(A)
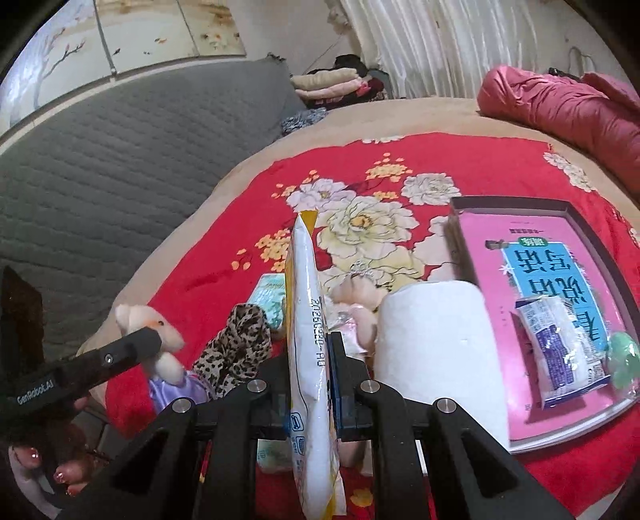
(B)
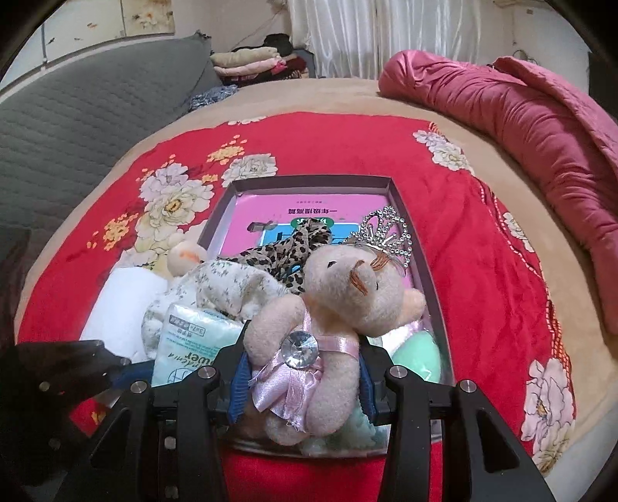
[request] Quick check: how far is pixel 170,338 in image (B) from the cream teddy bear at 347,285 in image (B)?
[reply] 0.101 m
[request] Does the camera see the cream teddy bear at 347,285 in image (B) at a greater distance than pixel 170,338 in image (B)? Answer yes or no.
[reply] no
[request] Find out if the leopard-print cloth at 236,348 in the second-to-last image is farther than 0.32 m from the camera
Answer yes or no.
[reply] no
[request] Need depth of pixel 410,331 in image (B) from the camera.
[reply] 0.174 m
